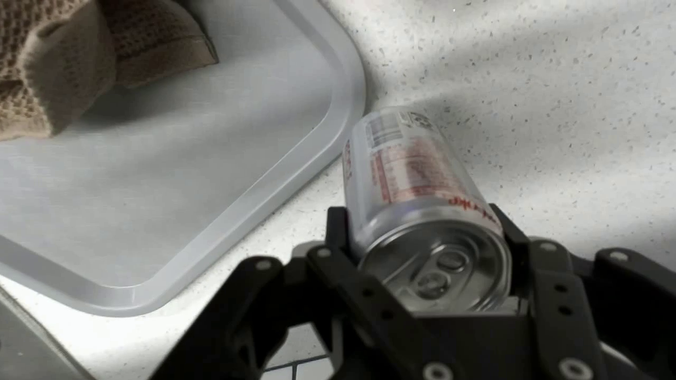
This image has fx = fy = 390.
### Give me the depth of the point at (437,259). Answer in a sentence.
The distance from the camera to the point at (437,259) comes out to 13.7 cm.

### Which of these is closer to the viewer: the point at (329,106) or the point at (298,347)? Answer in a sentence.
Looking at the point at (329,106) and the point at (298,347), what sits nearer the lens is the point at (329,106).

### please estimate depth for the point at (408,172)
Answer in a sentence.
Looking through the camera, the point at (408,172) is about 14.5 cm away.

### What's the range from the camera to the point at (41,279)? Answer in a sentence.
The z-distance from the camera to the point at (41,279) is 29.7 cm.

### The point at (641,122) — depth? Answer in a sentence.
From the viewpoint of this photo, the point at (641,122) is 27.6 cm away.

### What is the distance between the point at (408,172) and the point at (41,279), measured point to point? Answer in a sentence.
Between the point at (408,172) and the point at (41,279), the distance is 30.8 cm.

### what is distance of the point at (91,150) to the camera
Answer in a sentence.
In camera coordinates, the point at (91,150) has a depth of 25.8 cm.

